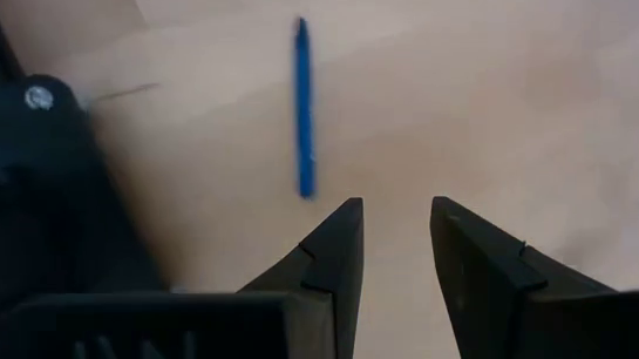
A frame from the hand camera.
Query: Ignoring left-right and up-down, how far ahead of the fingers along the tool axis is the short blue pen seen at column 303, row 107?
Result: About 95 millimetres.
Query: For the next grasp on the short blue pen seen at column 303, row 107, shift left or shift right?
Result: Left.
